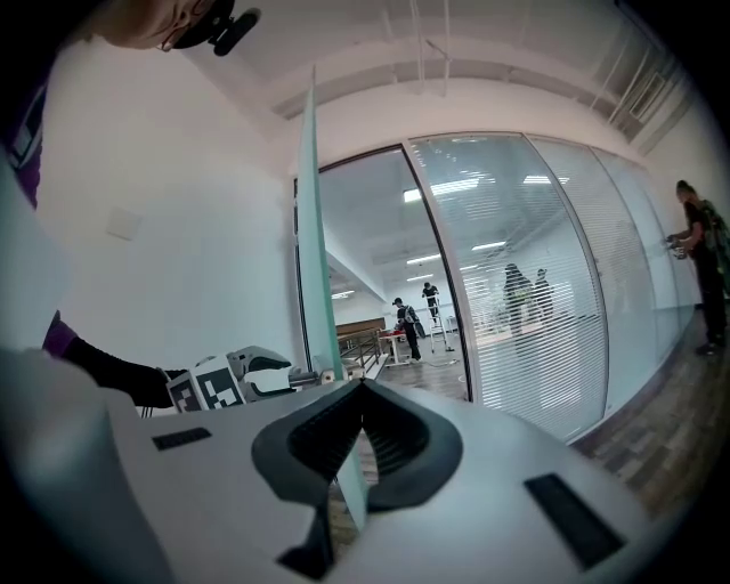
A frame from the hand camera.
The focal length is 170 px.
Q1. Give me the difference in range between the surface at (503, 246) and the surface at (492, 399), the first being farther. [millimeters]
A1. Approximately 102 mm

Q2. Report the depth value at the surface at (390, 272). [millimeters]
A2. Approximately 3366 mm

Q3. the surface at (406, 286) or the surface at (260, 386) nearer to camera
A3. The surface at (260, 386)

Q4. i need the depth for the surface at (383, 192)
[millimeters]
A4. Approximately 1370 mm

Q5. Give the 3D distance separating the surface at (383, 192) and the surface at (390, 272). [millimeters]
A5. Approximately 2083 mm

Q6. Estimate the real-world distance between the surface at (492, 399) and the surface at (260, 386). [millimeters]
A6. Approximately 1152 mm

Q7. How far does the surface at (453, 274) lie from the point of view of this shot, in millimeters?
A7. Approximately 815 mm

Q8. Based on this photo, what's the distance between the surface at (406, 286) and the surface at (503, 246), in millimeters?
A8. Approximately 2562 mm

